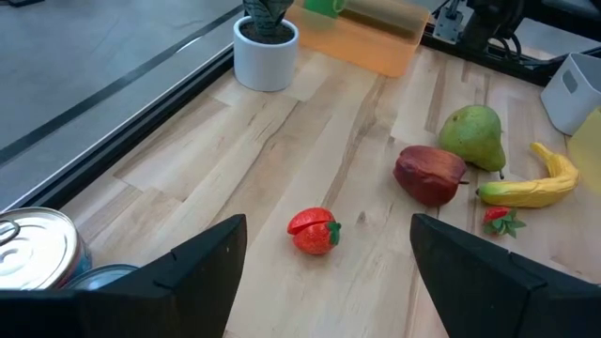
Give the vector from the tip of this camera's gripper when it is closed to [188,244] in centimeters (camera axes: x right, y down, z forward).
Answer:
(-4.0, 0.0, -3.0)

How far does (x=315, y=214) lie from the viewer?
29.3 centimetres

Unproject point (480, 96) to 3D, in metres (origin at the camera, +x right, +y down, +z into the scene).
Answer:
(0.322, -0.137, 0.548)

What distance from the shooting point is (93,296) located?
0.129ft

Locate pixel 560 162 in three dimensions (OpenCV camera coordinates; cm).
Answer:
(35.6, -1.2, 41.7)

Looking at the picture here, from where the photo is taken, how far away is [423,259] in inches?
3.77

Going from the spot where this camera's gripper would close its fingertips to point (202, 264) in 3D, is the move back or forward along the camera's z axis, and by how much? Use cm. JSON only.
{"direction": "back", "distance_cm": 4.0}

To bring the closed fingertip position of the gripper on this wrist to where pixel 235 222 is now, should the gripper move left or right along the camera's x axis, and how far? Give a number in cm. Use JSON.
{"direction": "left", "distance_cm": 3.2}

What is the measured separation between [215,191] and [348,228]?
0.15 m

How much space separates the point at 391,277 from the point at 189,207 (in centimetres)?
22.0

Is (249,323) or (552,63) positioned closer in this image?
(249,323)

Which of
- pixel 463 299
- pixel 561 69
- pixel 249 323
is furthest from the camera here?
pixel 561 69

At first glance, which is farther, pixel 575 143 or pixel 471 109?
pixel 575 143

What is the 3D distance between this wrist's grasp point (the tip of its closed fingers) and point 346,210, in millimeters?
242

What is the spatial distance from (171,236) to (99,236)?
6.6 cm

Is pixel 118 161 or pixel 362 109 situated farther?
pixel 362 109

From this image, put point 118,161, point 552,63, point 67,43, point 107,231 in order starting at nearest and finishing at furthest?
1. point 107,231
2. point 118,161
3. point 552,63
4. point 67,43

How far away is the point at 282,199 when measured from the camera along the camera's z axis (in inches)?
13.54

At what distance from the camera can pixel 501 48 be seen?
0.64m

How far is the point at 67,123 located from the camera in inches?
57.56

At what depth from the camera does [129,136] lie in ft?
1.16

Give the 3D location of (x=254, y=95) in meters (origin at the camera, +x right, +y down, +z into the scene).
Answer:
(-0.073, -0.115, 0.455)

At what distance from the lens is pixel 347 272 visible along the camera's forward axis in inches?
11.84

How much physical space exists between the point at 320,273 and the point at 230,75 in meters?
0.34

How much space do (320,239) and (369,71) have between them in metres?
0.37

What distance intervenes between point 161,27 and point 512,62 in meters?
2.22

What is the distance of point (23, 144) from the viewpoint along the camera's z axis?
1.35 m
